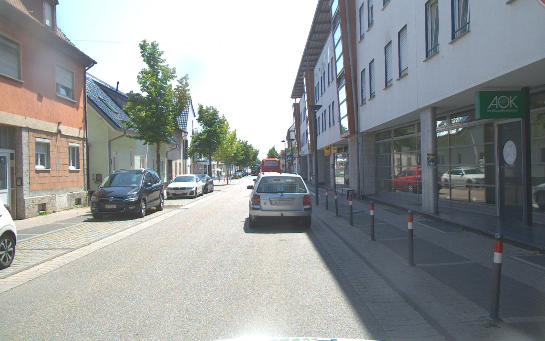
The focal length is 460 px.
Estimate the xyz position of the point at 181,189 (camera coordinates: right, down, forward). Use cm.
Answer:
(-584, 127, 2816)

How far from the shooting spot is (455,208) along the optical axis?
44.2ft

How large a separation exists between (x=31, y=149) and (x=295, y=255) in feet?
44.7

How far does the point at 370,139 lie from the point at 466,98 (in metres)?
9.64

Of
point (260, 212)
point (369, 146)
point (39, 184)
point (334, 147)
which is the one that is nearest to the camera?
point (260, 212)

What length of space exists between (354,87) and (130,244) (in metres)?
14.3

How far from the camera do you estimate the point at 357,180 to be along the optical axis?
904 inches

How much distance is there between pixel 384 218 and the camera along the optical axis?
44.1ft

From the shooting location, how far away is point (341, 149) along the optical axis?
36938 mm

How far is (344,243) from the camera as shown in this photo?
31.4 feet

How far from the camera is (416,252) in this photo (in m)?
7.48

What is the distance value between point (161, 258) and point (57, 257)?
7.34ft

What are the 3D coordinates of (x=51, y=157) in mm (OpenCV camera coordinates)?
(-9424, -404, 19176)

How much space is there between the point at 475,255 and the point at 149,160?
31.5m

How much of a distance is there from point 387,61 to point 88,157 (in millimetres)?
15226

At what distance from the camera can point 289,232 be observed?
11328mm

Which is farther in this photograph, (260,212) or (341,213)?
(341,213)

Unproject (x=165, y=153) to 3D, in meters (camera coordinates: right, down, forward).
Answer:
(-10.34, -1.30, 42.51)

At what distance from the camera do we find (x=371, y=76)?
19.3m

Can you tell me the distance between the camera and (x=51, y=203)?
18941 millimetres

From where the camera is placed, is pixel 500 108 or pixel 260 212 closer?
pixel 500 108

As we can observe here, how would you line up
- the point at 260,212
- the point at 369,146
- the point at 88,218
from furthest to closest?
the point at 369,146
the point at 88,218
the point at 260,212

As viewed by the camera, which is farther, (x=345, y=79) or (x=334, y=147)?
(x=334, y=147)
